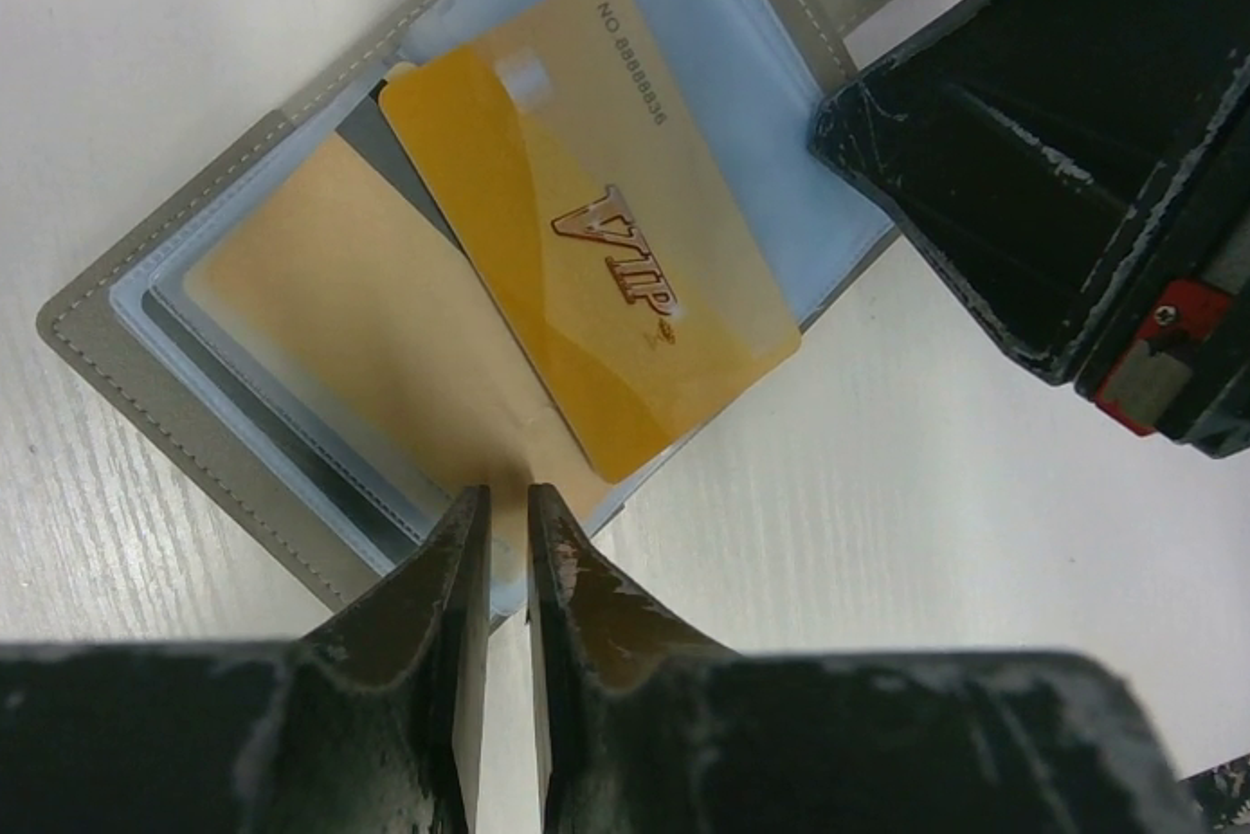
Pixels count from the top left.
[request] A graduated filter darkens the photo progressively toward its top edge. Which of the tan-orange credit card at (541, 121) or the wallet gets darkened more?
[A] the wallet [B] the tan-orange credit card
[reply] B
[request] If a curtain were drawn across the photo starting from the left edge, would the wallet be hidden before the centre is?
[A] yes [B] no
[reply] A
[request] Is the wallet's center x pixel coordinate greater than the tan-orange credit card at (541, 121)'s?
[A] no [B] yes
[reply] A
